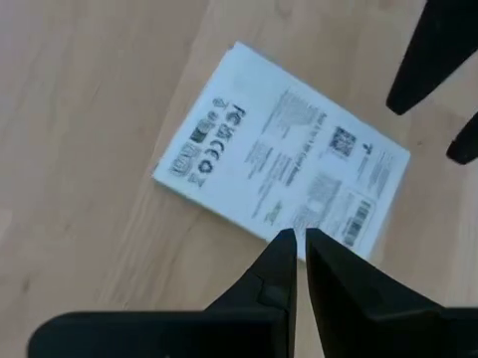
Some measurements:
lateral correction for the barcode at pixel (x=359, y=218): right
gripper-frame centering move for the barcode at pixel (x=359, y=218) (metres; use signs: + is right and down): (0.038, 0.021)
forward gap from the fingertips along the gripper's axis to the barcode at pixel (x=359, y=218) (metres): 0.058
